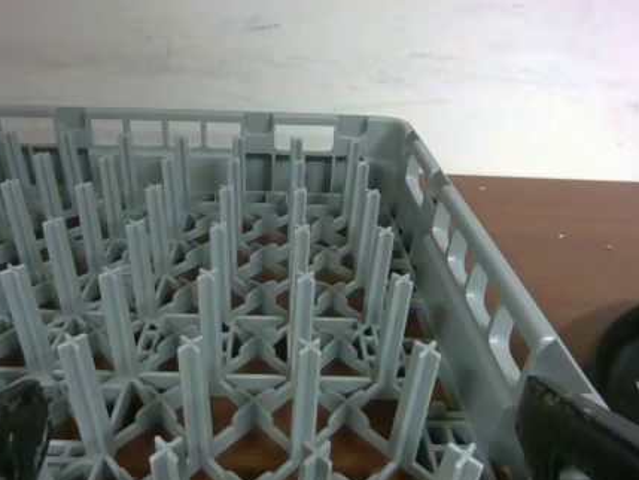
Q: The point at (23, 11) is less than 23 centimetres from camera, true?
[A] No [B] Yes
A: A
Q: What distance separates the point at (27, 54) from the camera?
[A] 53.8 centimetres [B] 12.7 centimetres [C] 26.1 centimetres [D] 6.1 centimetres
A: A
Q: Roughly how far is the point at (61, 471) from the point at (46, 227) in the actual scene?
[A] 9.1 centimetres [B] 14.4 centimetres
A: B
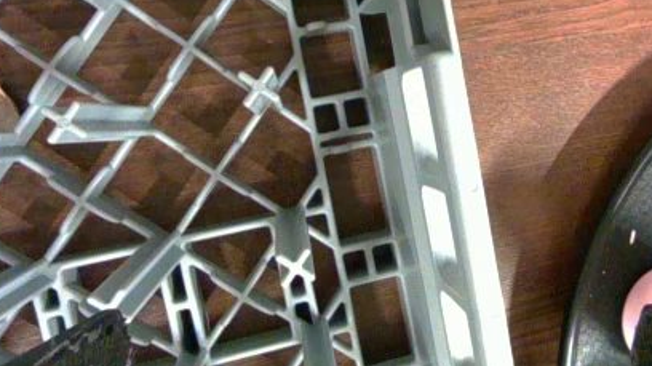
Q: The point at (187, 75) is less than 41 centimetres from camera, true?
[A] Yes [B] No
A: A
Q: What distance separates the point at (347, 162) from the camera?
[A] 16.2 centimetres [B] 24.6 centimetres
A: B
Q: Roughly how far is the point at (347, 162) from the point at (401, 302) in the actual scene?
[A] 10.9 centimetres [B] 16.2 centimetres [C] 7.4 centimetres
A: C
